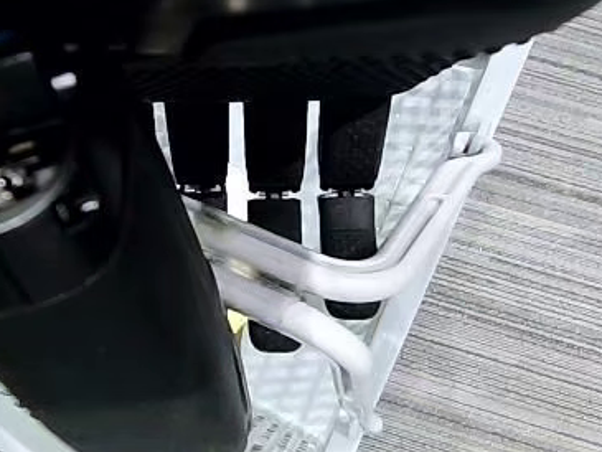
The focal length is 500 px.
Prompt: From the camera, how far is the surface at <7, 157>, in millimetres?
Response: 53 millimetres

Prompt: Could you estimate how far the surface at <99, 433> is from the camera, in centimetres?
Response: 7.9 centimetres

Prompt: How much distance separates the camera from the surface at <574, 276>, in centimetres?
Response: 72.3 centimetres

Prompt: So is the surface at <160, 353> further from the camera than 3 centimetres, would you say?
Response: yes

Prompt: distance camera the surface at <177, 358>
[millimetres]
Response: 75 millimetres

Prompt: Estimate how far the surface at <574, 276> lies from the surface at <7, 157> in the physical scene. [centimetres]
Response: 78.4 centimetres

